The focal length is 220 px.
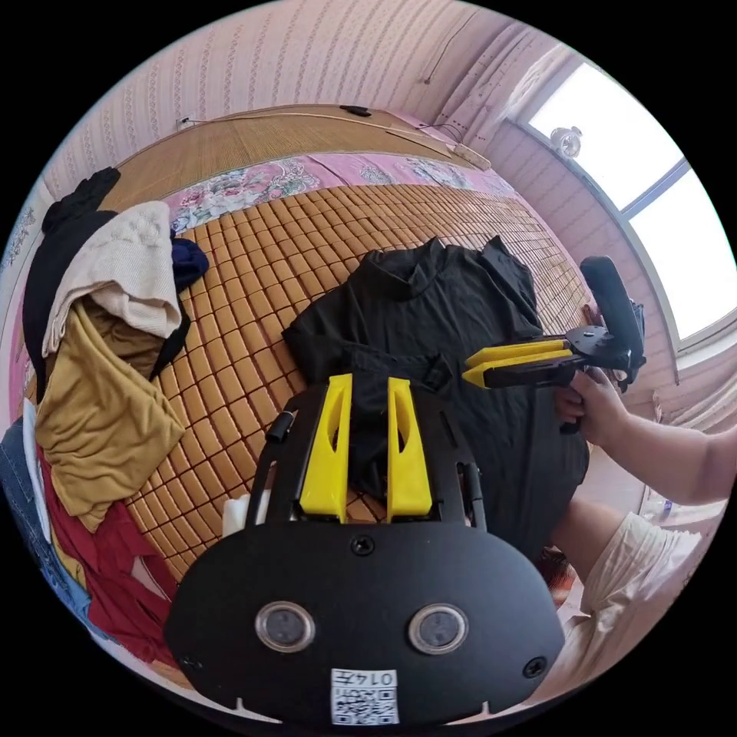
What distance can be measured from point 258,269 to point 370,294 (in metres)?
0.16

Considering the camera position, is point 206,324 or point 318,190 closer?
point 206,324

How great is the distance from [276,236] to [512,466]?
515 millimetres

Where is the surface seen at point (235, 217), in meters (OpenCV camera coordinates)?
(-0.235, -0.276, 0.268)

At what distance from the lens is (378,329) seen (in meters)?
0.27

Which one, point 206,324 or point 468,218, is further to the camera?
point 468,218

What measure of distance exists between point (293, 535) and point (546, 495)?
1.522ft

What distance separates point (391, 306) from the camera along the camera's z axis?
0.933ft

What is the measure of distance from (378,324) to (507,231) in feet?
1.99

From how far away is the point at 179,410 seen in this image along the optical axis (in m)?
0.18

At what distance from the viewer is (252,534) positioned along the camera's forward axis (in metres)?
0.04

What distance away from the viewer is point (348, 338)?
0.25m

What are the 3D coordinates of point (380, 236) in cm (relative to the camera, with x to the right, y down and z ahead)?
(1.5, -24.1, 32.5)

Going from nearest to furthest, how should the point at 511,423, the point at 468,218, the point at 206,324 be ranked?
the point at 206,324, the point at 511,423, the point at 468,218

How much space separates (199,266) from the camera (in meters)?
0.21

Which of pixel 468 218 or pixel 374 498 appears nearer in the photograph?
pixel 374 498

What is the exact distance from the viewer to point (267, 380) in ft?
0.73

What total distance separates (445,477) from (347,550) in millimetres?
40

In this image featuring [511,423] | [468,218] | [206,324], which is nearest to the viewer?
[206,324]

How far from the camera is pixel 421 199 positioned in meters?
0.40

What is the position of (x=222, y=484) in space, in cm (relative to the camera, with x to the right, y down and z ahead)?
(-15.8, 11.2, 18.1)

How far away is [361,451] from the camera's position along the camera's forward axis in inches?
8.84

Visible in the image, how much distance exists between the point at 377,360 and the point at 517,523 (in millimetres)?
351
